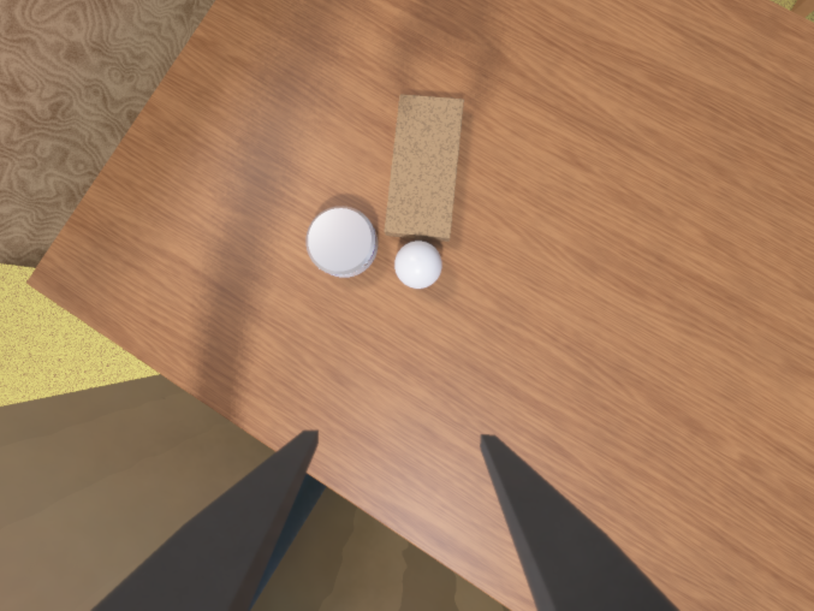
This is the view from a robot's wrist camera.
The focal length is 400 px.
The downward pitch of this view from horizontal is 86°.
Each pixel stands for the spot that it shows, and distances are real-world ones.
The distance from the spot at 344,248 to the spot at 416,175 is 12.7 cm.
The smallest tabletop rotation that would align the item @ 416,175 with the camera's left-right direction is 84°.
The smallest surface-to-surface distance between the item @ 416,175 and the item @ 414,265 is 0.9 cm.
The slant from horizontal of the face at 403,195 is 0°.
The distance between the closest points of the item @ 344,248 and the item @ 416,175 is 1.1 cm.
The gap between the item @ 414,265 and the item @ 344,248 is 2.8 cm.
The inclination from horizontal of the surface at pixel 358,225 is 1°.
